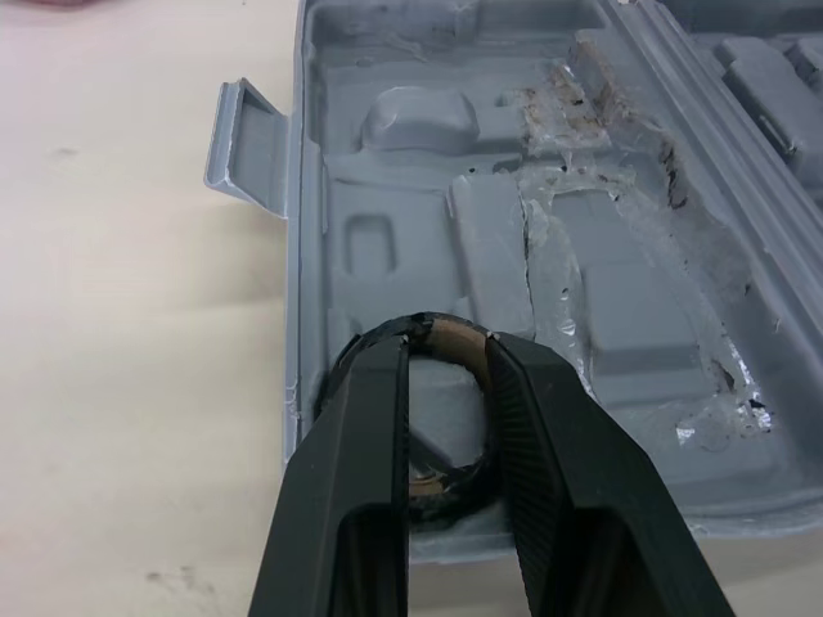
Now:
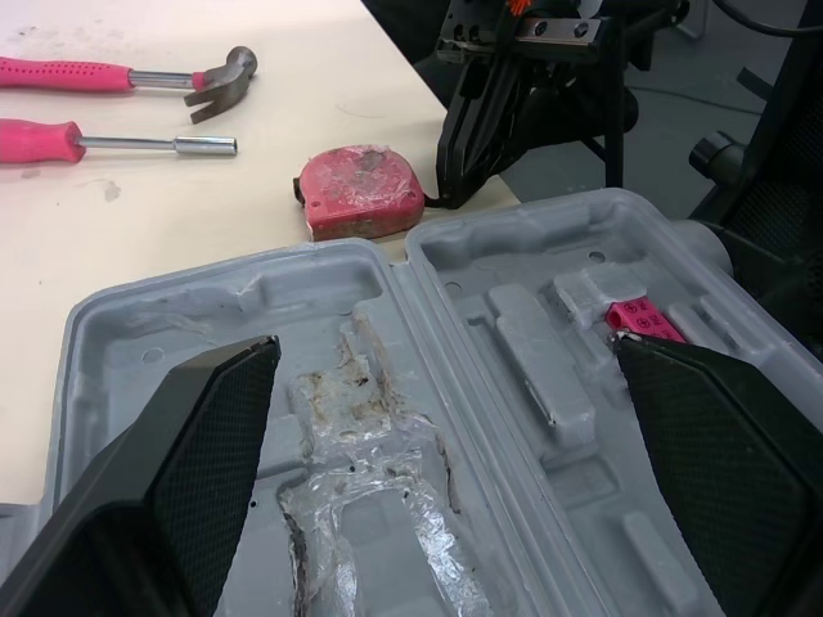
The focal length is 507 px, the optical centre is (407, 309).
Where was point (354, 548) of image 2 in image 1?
[565, 224]
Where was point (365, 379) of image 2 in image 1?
[580, 101]
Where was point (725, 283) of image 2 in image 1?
out of view
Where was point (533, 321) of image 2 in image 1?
[774, 69]
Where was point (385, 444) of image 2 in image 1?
[599, 153]
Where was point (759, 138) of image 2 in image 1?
out of view
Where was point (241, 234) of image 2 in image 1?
out of view
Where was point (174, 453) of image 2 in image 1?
on the gripper
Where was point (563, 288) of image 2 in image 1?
[810, 47]
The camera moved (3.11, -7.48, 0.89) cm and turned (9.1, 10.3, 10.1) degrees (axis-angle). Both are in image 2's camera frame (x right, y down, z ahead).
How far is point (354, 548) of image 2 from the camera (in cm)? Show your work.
In image 1: (565, 224)
Lens distortion: small
With the camera's turn undone = (565, 224) rotated by (-9.1, -10.3, -10.1) degrees = (458, 290)
Disparity in y = 290 - 548 = -258 px
Pixels from centre = 290 - 309 = -19 px
Depth = (focal length · move down - pixels from centre · move ahead) / disparity = (507 · (-7.48) - (-19) · 0.89) / (-258) = (-3792.36 - (-16.91)) / (-258) = -3775.45 / (-258) = 14.6 cm
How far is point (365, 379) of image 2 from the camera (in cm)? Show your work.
In image 1: (580, 101)
Lens distortion: small
With the camera's turn undone = (580, 101) rotated by (-9.1, -10.3, -10.1) degrees = (449, 179)
Disparity in y = 179 - 379 = -200 px
Pixels from centre = 179 - 309 = -130 px
Depth = (focal length · move down - pixels from centre · move ahead) / disparity = (507 · (-7.48) - (-130) · 0.89) / (-200) = (-3792.36 - (-115.7)) / (-200) = -3676.66 / (-200) = 18.4 cm
